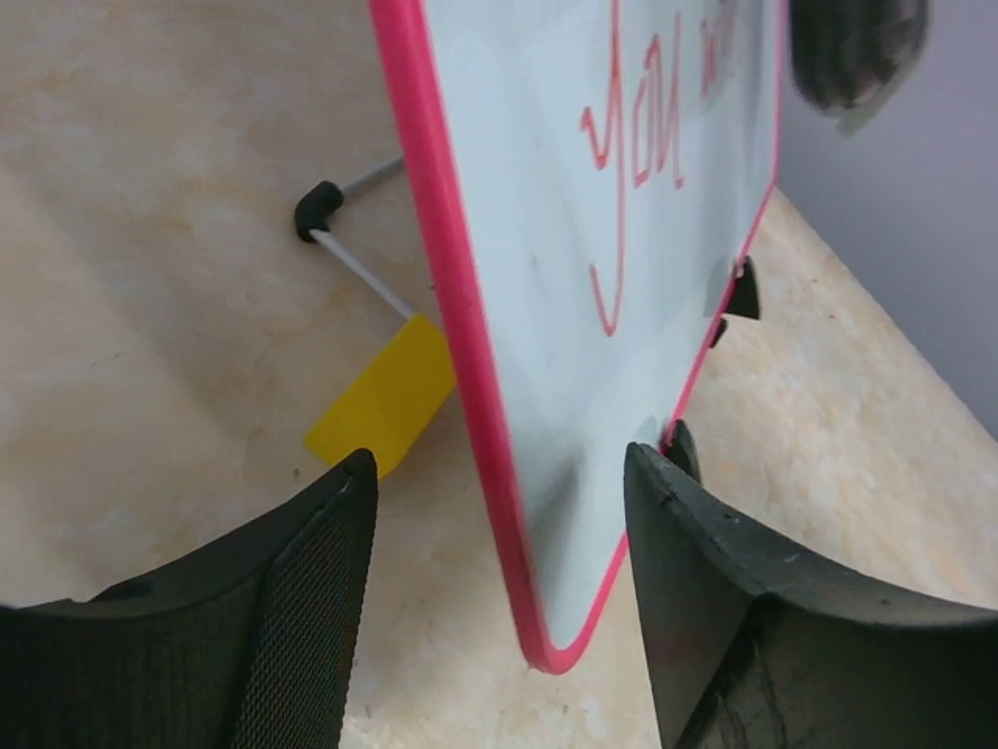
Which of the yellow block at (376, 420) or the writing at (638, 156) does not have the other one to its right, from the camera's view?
the writing
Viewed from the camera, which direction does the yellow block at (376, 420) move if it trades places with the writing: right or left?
right
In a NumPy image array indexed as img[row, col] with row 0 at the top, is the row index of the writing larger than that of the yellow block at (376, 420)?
no
